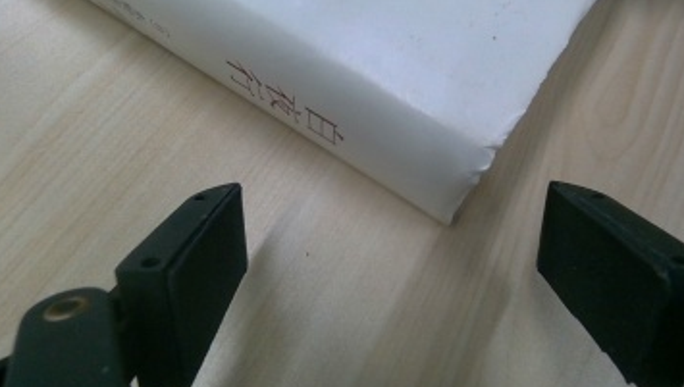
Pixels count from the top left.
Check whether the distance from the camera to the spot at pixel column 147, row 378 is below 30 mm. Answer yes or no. no
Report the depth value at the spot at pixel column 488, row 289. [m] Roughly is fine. roughly 0.11 m
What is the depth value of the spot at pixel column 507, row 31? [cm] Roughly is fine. roughly 9 cm
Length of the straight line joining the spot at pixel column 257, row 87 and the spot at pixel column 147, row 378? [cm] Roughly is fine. roughly 8 cm
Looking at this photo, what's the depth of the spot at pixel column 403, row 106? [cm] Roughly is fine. roughly 9 cm
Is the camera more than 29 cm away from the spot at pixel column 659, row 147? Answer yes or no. no
